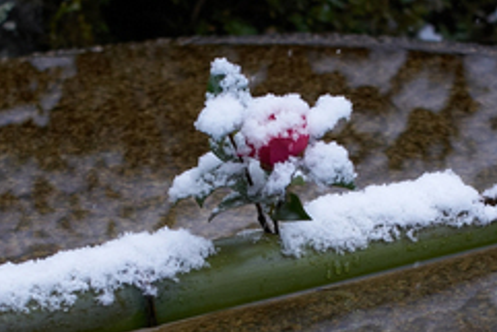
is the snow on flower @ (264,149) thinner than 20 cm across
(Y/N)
Y
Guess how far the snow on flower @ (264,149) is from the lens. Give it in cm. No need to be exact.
~71 cm
